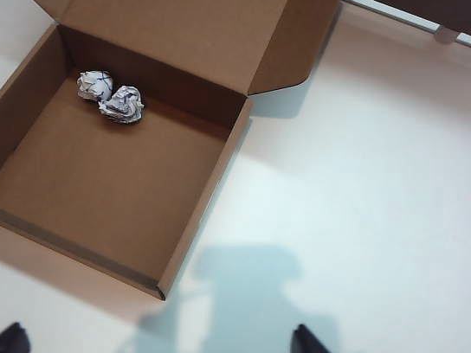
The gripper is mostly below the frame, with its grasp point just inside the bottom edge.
**How far must the arm move sideways so the gripper is aligned with the brown paper box at (22, 126)?**
0.171 meters left

